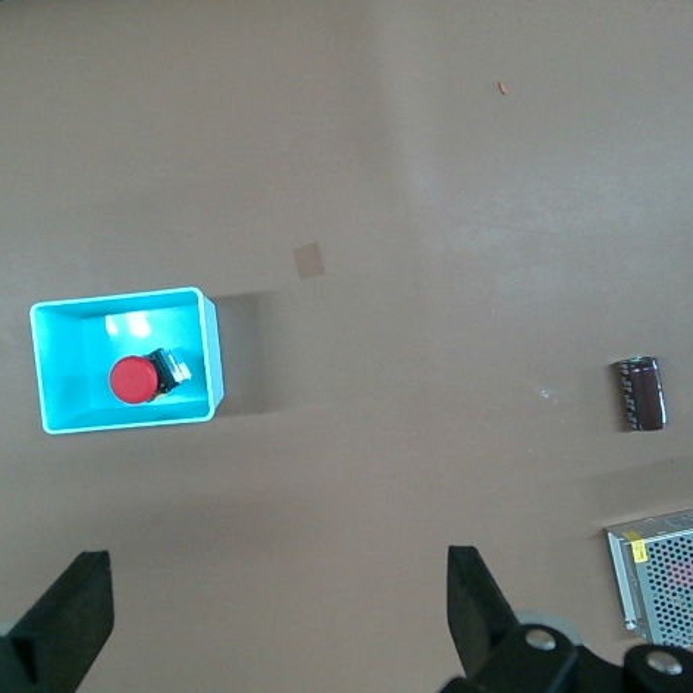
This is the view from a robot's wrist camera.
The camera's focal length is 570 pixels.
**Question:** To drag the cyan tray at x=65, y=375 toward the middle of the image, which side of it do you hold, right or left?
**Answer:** right

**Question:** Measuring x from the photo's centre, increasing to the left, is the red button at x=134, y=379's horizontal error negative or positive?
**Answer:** positive

